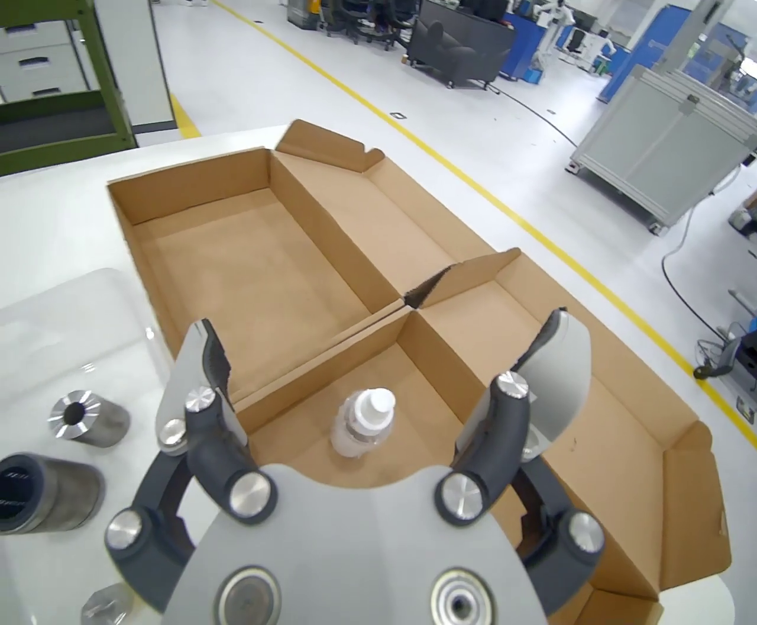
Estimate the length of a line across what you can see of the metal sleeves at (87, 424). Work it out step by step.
Actual size ≈ 4.0 cm
Edges: (83, 443), (95, 393)
Size in the image = √((95 - 83)² + (443 - 393)²) = 51 px
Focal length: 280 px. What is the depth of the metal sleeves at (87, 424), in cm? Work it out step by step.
Distance from the camera = focal length · actual size / size in the image = 280 · 4.0 / 51 = 22.0 cm
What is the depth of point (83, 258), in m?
0.34
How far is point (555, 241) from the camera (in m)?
1.57
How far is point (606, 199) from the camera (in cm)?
202.6
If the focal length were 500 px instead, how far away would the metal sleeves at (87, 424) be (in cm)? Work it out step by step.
Distance from the camera = focal length · actual size / size in the image = 500 · 4.0 / 51 = 39.2 cm
